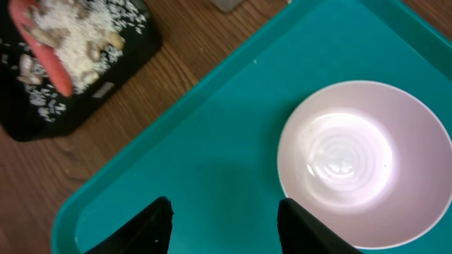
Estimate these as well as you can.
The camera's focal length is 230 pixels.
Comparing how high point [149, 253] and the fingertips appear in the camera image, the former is lower.
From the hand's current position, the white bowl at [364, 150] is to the right.
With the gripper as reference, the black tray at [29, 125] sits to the left.
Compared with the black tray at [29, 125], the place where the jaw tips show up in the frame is lower.
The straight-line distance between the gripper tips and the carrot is 11 in.
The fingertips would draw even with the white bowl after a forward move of 4 in.
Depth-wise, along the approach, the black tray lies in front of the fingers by 6 in.
